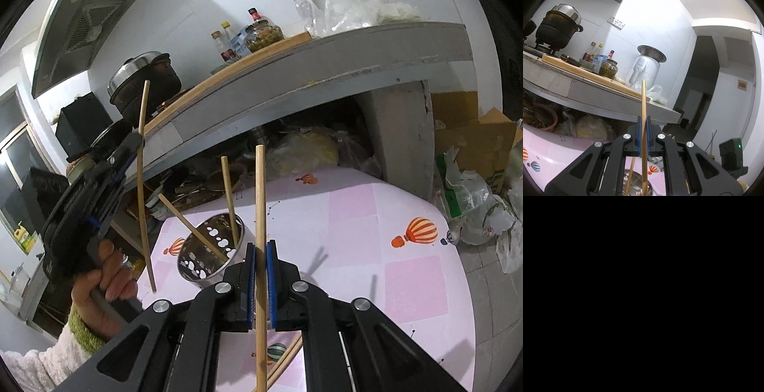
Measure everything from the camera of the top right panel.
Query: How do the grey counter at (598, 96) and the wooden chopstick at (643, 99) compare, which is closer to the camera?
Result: The wooden chopstick
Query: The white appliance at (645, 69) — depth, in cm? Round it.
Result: 67 cm
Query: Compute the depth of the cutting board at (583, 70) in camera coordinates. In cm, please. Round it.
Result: 22 cm
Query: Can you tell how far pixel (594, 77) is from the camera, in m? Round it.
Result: 0.24 m
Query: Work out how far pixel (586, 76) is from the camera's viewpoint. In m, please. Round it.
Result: 0.22 m
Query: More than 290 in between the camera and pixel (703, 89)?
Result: No
